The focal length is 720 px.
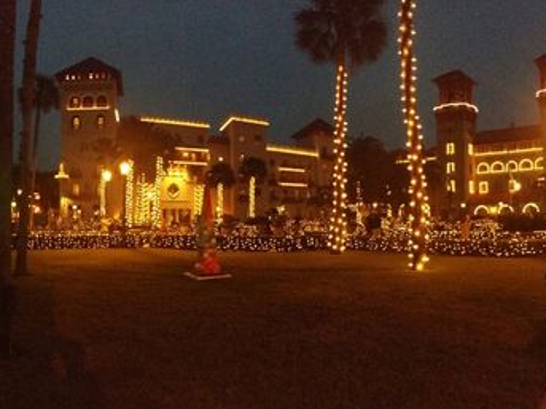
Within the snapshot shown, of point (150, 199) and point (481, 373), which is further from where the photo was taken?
point (150, 199)

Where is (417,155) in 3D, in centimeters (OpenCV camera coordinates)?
(457, -156, 2235)

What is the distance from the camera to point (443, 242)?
28949 millimetres

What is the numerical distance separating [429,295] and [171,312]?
18.4 ft

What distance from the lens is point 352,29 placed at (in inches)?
1210

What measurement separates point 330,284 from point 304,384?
9621 mm

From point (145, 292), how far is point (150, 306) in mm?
2476

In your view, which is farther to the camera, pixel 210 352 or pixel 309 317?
pixel 309 317

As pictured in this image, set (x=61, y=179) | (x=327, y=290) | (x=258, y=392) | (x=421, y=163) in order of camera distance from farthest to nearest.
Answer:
(x=61, y=179) > (x=421, y=163) > (x=327, y=290) > (x=258, y=392)

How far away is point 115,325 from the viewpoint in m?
11.2

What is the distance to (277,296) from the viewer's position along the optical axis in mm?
14810

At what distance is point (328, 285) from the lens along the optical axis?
55.6ft

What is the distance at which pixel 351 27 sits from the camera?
101ft

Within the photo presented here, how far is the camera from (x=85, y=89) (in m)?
82.5

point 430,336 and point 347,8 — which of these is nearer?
point 430,336

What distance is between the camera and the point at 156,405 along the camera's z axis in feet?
22.8

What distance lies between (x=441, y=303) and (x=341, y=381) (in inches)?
253

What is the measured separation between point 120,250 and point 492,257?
56.5 feet

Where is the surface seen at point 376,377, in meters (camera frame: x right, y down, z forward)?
(1.17, 1.96, 8.02)

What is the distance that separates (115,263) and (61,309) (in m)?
12.3

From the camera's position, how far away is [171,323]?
37.4 ft

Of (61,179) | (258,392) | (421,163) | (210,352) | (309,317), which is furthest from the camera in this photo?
(61,179)

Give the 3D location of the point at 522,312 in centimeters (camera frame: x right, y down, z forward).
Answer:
(448, 195, 1252)
